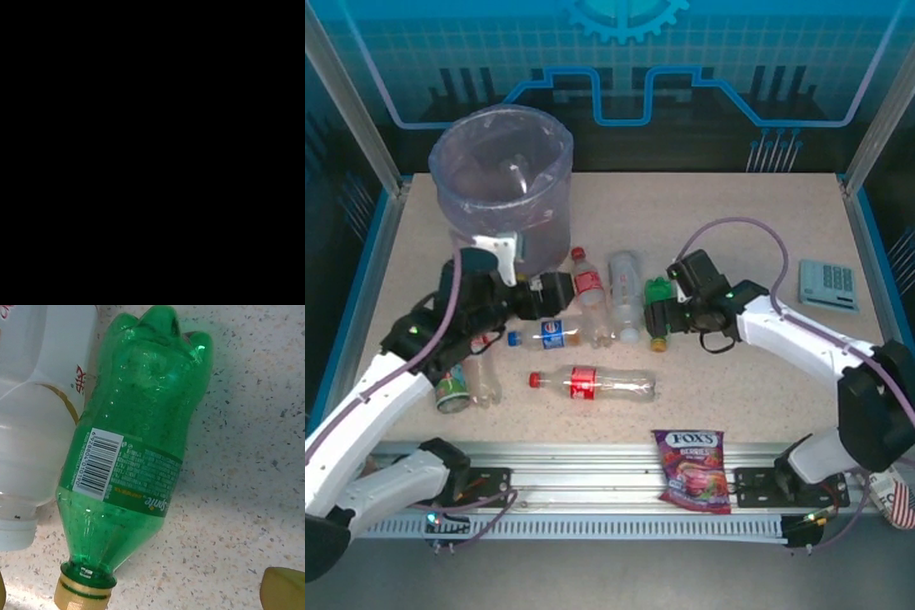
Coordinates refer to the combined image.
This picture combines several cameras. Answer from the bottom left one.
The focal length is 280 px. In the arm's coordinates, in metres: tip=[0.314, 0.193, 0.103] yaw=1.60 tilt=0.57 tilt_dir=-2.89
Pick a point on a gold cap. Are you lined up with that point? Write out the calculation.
Gold cap: pixel (80, 594)
Spot straight below the gripper: (151, 544)
Offset right in the picture ~ -0.035 m
Offset up in the picture ~ -0.020 m
Picture right, in the arm's axes = (cos(yaw), sin(yaw)) = (cos(1.60), sin(1.60)) = (-0.029, 1.000)
Picture up, in the arm's axes = (-sin(yaw), cos(yaw)) = (-1.000, -0.029)
Move = offset right * picture right + offset up * picture up = -0.035 * (-0.029, 1.000) + (-0.020) * (-1.000, -0.029) = (0.021, -0.034) m
Target = tip + move = (0.314, 0.193) + (0.021, -0.034) = (0.335, 0.159) m
Length of the move = sqrt(0.021**2 + (-0.034)**2) = 0.040 m
Lined up (within 0.02 m)? 0.040 >= 0.02, so no
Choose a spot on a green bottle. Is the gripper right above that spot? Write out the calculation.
Green bottle: pixel (134, 462)
Spot straight below the gripper: (151, 544)
Offset right in the picture ~ -0.003 m
Offset up in the picture ~ 0.044 m
Picture right, in the arm's axes = (cos(yaw), sin(yaw)) = (cos(1.60), sin(1.60)) = (-0.029, 1.000)
Picture up, in the arm's axes = (-sin(yaw), cos(yaw)) = (-1.000, -0.029)
Move = offset right * picture right + offset up * picture up = -0.003 * (-0.029, 1.000) + 0.044 * (-1.000, -0.029) = (-0.044, -0.004) m
Target = tip + move = (0.314, 0.193) + (-0.044, -0.004) = (0.270, 0.189) m
Length of the move = sqrt((-0.044)**2 + (-0.004)**2) = 0.044 m
Lined up (within 0.02 m)? 0.044 >= 0.02, so no
